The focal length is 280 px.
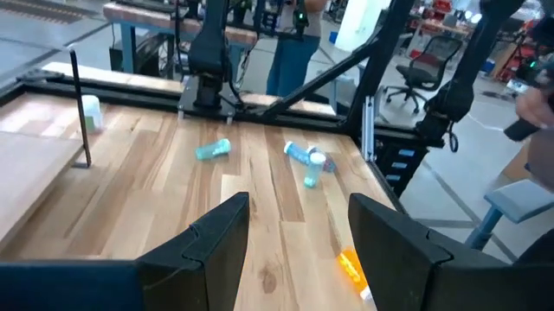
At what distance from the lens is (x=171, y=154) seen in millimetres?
503

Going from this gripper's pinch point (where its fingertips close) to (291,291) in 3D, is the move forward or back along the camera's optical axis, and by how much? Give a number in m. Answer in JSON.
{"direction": "forward", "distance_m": 0.224}

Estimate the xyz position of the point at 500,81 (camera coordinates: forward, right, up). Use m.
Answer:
(5.210, 4.170, 1.434)

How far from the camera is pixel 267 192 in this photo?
0.473m

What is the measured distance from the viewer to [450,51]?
3331 mm

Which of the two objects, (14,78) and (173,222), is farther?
(14,78)

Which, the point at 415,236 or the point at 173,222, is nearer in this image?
the point at 415,236

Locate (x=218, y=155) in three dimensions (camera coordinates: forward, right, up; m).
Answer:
(0.531, -0.114, 0.005)

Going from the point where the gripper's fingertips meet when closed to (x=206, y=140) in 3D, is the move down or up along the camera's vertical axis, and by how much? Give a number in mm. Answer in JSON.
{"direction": "up", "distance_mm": 54}

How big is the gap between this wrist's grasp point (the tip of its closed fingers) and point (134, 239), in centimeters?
31.3

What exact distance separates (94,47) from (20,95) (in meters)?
3.223

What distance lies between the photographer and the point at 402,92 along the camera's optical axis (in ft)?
11.729

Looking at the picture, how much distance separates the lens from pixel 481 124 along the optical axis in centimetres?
389.3

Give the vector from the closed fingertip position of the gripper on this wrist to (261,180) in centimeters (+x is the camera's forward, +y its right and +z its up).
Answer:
(38.7, -4.0, -2.2)

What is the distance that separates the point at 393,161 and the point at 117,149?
65.7 cm

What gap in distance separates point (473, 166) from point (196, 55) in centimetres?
304.5

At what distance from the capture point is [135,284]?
0.113 ft

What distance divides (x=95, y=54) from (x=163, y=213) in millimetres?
3328

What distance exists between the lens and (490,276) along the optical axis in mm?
46

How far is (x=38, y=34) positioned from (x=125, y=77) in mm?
3307

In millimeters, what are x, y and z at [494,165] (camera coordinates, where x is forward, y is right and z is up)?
(2874, 2236, -79)

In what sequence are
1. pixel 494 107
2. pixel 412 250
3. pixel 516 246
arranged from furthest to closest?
pixel 494 107 > pixel 516 246 > pixel 412 250

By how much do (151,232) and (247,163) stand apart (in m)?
0.217

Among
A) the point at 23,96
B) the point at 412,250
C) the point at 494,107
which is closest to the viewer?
the point at 412,250

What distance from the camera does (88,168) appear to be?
0.430m

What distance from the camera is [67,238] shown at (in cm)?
32.9
